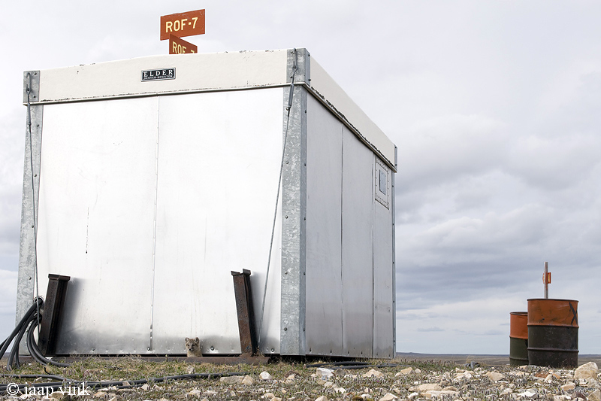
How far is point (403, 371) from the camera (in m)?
6.37
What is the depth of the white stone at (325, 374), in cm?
596.5
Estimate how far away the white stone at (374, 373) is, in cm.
594.9
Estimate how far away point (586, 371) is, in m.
6.28
